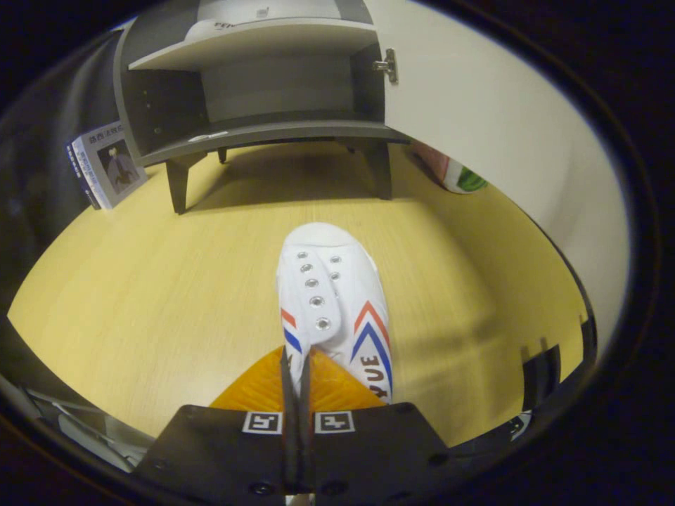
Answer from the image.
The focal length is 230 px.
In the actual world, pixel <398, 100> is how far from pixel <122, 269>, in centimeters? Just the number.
43.1
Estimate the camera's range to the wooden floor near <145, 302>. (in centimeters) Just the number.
19.0
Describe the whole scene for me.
A fisheye view shows a gripper with orange fingertips at a white shoe with red and blue stripes, on a light wood-look surface. Behind it is a small dark cabinet on legs, with its pale door swung open to the right. A box with a picture on it stands to the left of the cabinet.
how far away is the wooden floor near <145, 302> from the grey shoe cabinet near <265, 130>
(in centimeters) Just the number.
27.4
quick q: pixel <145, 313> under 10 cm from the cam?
No
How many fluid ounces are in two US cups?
Two US cups equal 16 US fluid ounces.
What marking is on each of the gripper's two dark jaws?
A black-and-white square tag
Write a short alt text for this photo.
A robot gripper holds a white shoe over a light wood surface in front of a small open cabinet.
